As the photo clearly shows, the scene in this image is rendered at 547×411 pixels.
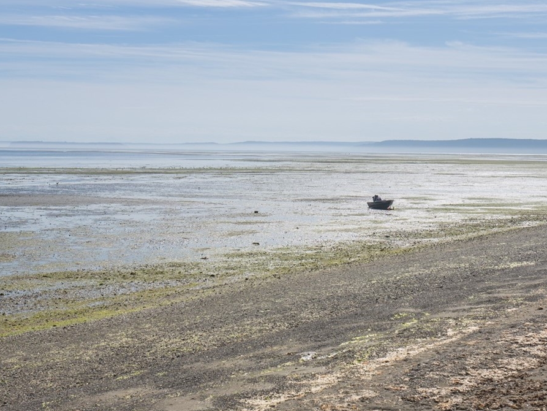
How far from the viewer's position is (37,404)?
466 inches

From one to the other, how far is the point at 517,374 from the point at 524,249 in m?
16.6

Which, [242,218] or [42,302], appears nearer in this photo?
[42,302]

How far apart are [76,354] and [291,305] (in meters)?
5.61

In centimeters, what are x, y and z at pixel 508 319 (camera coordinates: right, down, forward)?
(489, 237, 1525)

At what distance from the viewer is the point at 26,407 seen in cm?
1175

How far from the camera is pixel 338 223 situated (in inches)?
1528

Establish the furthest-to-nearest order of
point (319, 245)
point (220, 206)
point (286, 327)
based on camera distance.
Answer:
point (220, 206), point (319, 245), point (286, 327)

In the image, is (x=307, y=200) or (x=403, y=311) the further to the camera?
(x=307, y=200)

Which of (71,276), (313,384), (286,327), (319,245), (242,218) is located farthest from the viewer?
(242,218)

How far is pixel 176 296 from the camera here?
69.0 ft

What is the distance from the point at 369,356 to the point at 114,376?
14.4 feet

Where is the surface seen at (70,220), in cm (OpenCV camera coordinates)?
(-1066, 76, 4066)

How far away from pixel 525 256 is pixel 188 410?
17.1 meters

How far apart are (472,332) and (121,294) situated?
1097 cm

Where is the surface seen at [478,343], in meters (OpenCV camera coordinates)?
(3.69, 2.48, 13.27)

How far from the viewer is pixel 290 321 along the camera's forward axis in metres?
16.8

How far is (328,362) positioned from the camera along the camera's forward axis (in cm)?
1295

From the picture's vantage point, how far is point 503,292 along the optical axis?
18703 millimetres

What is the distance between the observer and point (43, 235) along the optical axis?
3458cm

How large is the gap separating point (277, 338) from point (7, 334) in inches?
247

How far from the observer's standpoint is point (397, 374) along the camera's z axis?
38.4ft

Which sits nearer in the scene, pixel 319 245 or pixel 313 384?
pixel 313 384
